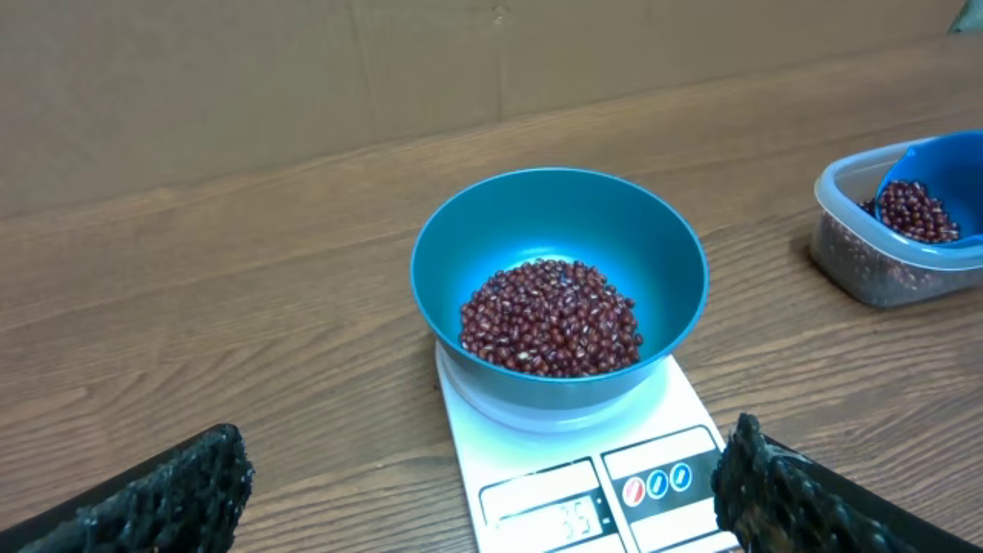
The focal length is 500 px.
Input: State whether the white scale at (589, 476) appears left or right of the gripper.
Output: right
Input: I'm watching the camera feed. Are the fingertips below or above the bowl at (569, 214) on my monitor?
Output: below
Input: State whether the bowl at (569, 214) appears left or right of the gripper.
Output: right
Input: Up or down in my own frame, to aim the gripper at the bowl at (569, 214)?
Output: down
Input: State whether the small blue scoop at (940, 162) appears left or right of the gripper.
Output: right
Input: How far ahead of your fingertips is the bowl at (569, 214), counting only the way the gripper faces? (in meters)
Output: 0.271m
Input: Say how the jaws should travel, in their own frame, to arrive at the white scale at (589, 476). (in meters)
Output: right: 0.055m, down: 0.153m, forward: 0.133m
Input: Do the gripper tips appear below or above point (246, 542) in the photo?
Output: above
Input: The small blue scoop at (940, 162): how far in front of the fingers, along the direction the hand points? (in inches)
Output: 11.6in
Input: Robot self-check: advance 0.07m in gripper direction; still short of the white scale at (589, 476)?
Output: yes
